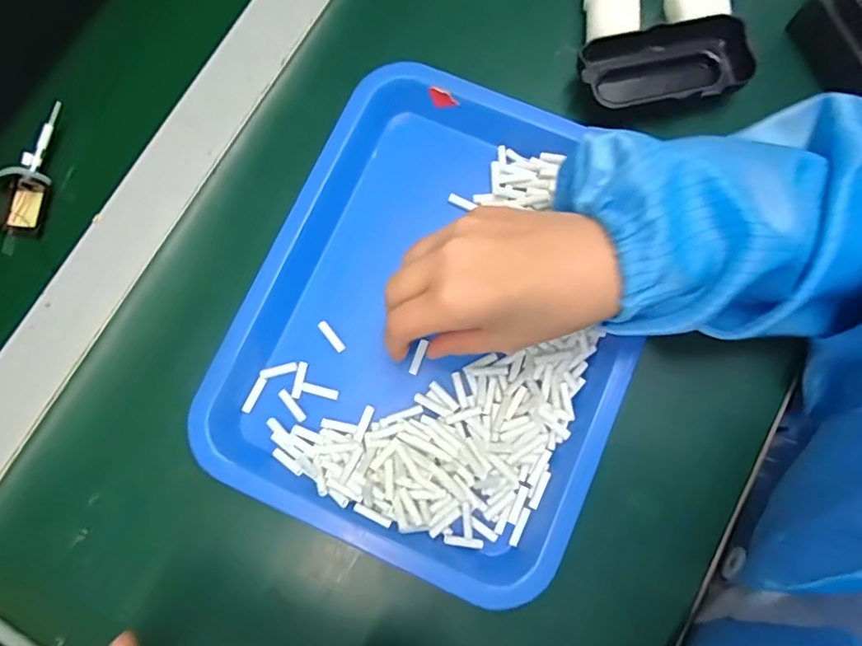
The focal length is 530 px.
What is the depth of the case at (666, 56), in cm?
36.0
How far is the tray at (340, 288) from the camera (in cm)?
32.7
